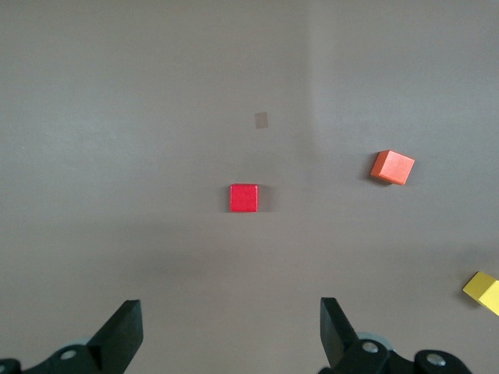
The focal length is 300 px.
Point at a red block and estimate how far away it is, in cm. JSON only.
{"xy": [243, 194], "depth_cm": 55.1}
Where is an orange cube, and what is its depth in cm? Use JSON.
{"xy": [392, 167], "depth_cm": 53.4}
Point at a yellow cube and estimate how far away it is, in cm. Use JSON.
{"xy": [482, 287], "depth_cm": 55.4}
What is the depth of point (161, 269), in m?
0.62
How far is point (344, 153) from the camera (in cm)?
58.0
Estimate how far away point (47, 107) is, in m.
0.60
